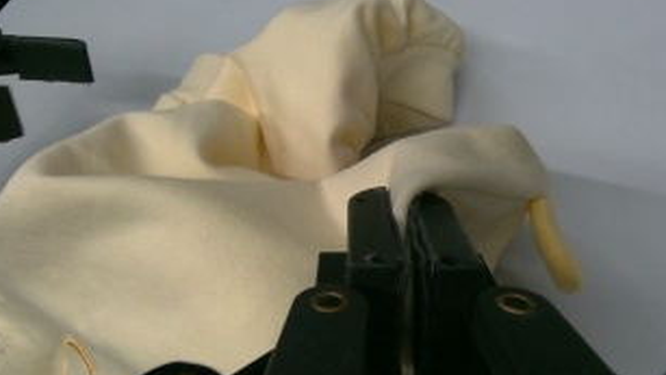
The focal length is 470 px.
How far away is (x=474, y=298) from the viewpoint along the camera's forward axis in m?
0.07

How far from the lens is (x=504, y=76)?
225 millimetres

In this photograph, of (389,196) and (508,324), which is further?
(389,196)

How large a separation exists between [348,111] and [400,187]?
0.07 metres

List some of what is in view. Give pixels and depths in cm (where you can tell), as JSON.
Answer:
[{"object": "garment", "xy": [213, 213], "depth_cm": 12.1}, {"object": "yellow drawstring", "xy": [554, 246]}]

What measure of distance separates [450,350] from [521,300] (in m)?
0.01

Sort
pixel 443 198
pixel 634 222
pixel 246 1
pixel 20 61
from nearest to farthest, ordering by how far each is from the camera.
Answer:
pixel 443 198, pixel 634 222, pixel 20 61, pixel 246 1

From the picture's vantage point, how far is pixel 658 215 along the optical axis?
0.17m

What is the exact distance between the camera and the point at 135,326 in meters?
0.13

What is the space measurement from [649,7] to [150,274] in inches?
9.30

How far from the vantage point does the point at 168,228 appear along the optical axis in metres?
0.13

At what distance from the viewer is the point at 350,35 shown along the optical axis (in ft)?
0.54

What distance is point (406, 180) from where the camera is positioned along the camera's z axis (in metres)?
0.10

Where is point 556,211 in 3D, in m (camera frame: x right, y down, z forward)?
(0.088, 0.009, 0.183)

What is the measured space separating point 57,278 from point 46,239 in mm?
14

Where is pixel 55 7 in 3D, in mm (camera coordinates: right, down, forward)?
(-283, -184, 488)

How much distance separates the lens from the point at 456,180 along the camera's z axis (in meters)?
0.11

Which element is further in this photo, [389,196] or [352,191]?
[352,191]
